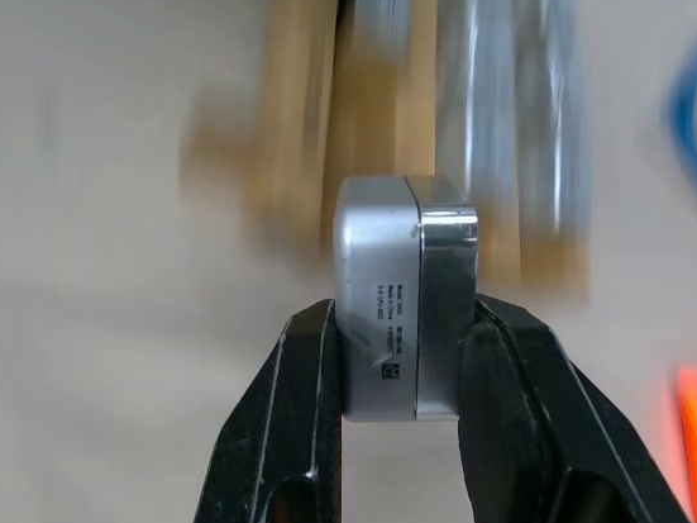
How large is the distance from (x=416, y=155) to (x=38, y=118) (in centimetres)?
11.9

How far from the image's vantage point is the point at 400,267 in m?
0.080

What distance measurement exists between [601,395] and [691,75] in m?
0.353

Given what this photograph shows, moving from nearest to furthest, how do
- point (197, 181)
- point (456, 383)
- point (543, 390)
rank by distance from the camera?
1. point (543, 390)
2. point (456, 383)
3. point (197, 181)

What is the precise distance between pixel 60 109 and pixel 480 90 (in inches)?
5.37

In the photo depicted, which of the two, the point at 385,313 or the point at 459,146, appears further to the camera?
the point at 459,146

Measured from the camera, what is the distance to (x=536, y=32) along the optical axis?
20.7 centimetres

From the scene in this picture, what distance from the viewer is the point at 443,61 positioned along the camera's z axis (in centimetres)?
17.8

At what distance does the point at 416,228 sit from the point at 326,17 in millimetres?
115

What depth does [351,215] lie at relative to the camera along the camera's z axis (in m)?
0.080

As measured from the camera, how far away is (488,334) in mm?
74

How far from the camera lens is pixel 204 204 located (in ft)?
0.547

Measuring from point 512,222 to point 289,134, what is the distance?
3.74 inches

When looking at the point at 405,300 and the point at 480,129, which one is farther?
the point at 480,129

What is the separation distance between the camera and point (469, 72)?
17.3cm

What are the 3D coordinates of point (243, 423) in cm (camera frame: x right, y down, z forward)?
(-1.3, 2.1, 6.3)

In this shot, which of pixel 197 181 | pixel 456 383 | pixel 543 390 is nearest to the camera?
pixel 543 390

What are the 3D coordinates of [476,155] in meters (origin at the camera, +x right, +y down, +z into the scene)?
(0.045, -0.038, 0.177)

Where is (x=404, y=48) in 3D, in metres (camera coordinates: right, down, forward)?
(0.019, -0.074, 0.175)

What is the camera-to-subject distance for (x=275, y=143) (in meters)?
0.157

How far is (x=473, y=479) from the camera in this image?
7.4 centimetres

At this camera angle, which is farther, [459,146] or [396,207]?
[459,146]

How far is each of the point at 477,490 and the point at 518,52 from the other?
18.6 cm
